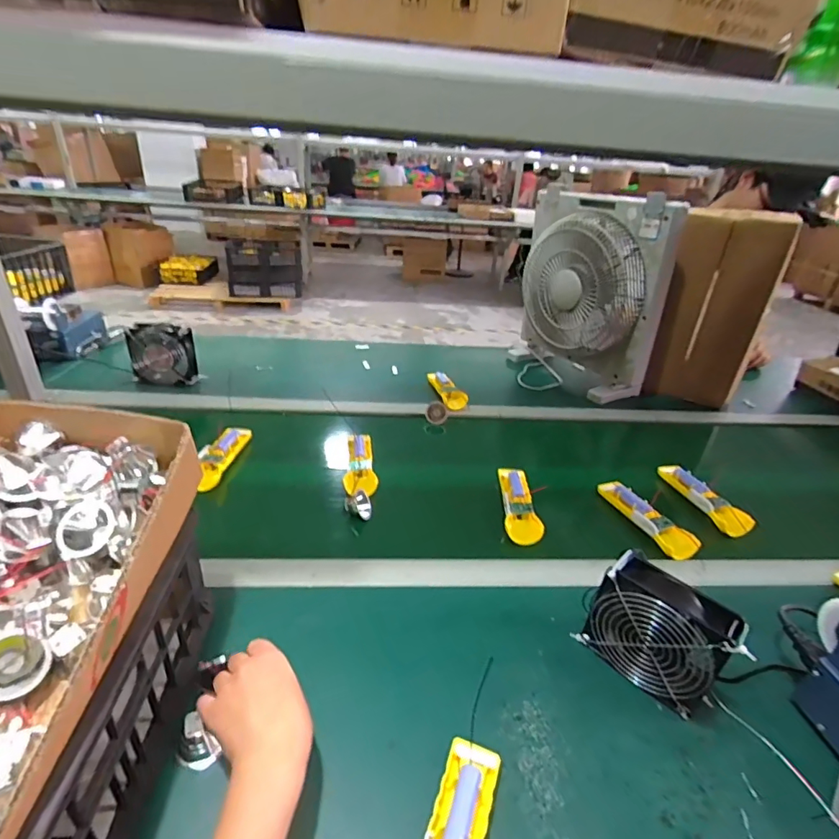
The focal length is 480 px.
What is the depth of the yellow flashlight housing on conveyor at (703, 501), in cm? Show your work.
Edges: (657, 467), (749, 533)
Real span ~ 18.5 cm
Span in the image = sqrt((749 - 657)**2 + (533 - 467)**2) = 113 px
Distance = focal length * real span / span in the image = 480 * 18.5 / 113 = 78.6 cm
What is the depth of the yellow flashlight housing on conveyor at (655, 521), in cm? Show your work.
Edges: (598, 485), (694, 556)
Real span ~ 18.3 cm
Span in the image = sqrt((694 - 598)**2 + (556 - 485)**2) = 119 px
Distance = focal length * real span / span in the image = 480 * 18.3 / 119 = 73.8 cm
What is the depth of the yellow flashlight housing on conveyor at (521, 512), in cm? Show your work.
Edges: (502, 468), (531, 546)
Real span ~ 12.9 cm
Span in the image = sqrt((531 - 502)**2 + (546 - 468)**2) = 83 px
Distance = focal length * real span / span in the image = 480 * 12.9 / 83 = 74.6 cm
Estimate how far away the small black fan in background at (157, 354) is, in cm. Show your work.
Edges: (128, 354), (196, 354)
Real span ~ 14.2 cm
Span in the image = 196 - 128 = 68 px
Distance = focal length * real span / span in the image = 480 * 14.2 / 68 = 100.2 cm
